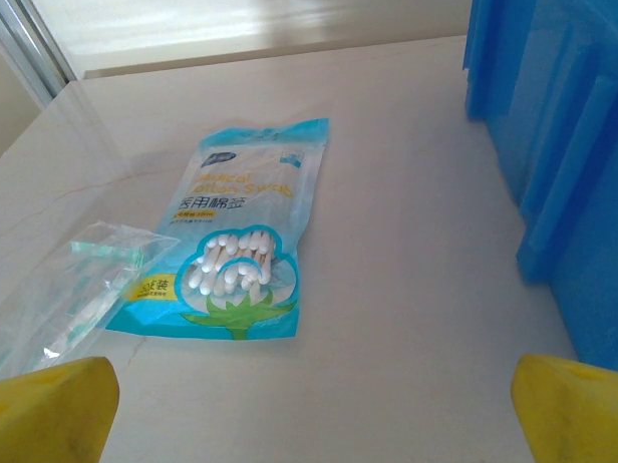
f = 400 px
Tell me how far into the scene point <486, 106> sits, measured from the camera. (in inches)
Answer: 10.1
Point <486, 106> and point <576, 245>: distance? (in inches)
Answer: 5.6
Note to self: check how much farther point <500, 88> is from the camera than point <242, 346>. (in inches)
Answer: 1.8
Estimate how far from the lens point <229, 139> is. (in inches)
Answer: 11.1
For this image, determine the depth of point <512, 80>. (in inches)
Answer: 7.9
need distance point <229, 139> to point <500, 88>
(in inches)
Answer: 7.0
